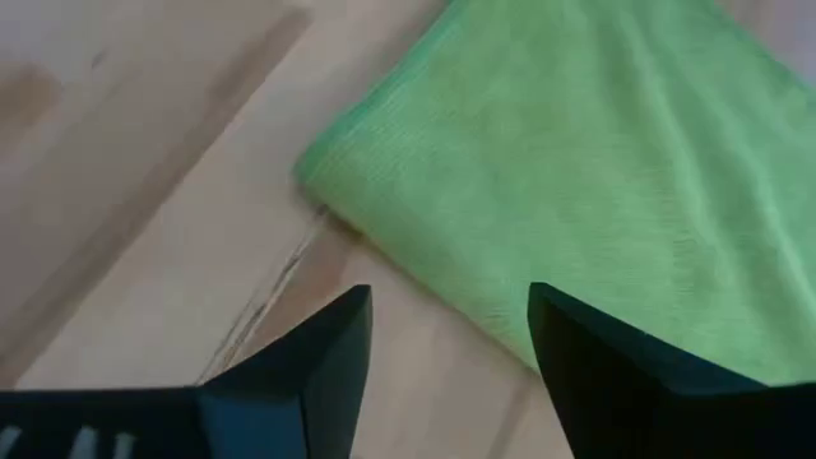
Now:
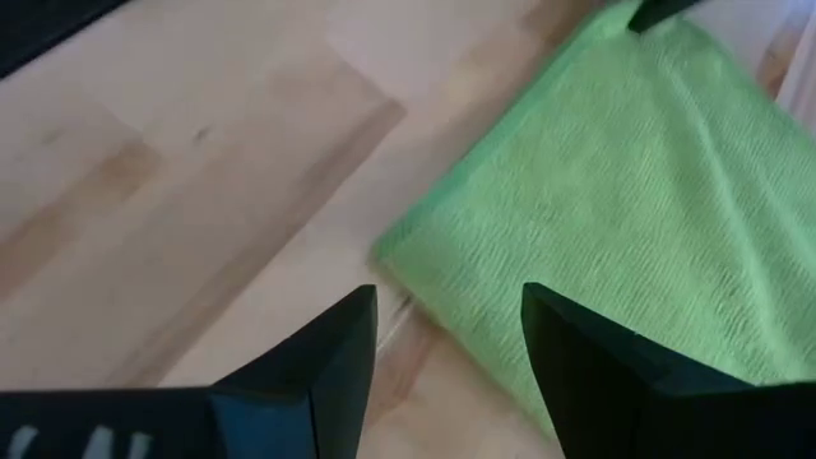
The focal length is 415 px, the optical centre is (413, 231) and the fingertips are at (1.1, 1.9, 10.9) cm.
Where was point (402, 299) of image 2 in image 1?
[316, 208]
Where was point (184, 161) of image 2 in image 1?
[81, 89]
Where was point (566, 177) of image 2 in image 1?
[492, 92]
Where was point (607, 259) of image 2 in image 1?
[540, 166]
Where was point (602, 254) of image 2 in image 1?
[535, 162]
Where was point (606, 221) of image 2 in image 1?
[537, 129]
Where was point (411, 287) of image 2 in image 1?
[333, 205]
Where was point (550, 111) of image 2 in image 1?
[471, 27]
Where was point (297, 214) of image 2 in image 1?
[203, 133]
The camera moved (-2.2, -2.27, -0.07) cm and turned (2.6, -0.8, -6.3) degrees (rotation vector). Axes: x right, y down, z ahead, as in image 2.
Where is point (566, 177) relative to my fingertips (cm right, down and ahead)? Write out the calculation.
Match in image 1: (492, 92)
Lens distortion: small
Without the rotation = (492, 92) rotated by (-2.6, 0.8, 6.3) degrees = (511, 122)
Parallax in x = 511 - 566 = -55 px
Pixels from centre = 511 - 413 = 98 px
Depth = (focal length * move right - pixels from centre * move ahead) / parallax = (415 * (-2.2) - 98 * (-0.07)) / (-55) = (-913 - (-6.86)) / (-55) = -906.14 / (-55) = 16.5 cm
Right of the camera = (x - centre x) * depth / focal length = (566 - 413) * 16.5 / 415 = 6.1 cm
Down from the camera = (y - centre y) * depth / focal length = (177 - 231) * 16.5 / 415 = -2.1 cm
From the fingertips = (right, down, depth) - fingertips = (6.1, -2.1, 16.5) - (1.1, 1.9, 10.9) = (5.0, -4.0, 5.6) cm
Between the fingers? no
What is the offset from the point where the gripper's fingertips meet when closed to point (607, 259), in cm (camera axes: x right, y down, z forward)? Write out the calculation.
Match in image 1: (540, 166)
Lens distortion: small
Without the rotation = (540, 166) rotated by (-2.6, 0.8, 6.3) degrees = (551, 199)
Parallax in y = 199 - 259 = -60 px
Pixels from centre = 199 - 231 = -32 px
Depth = (focal length * move down - pixels from centre * move ahead) / parallax = (415 * (-2.27) - (-32) * (-0.07)) / (-60) = (-942.05 - 2.24) / (-60) = -944.29 / (-60) = 15.7 cm
Right of the camera = (x - centre x) * depth / focal length = (607 - 413) * 15.7 / 415 = 7.3 cm
Down from the camera = (y - centre y) * depth / focal length = (259 - 231) * 15.7 / 415 = 1.1 cm
From the fingertips = (right, down, depth) - fingertips = (7.3, 1.1, 15.7) - (1.1, 1.9, 10.9) = (6.2, -0.8, 4.8) cm
Between the fingers? no
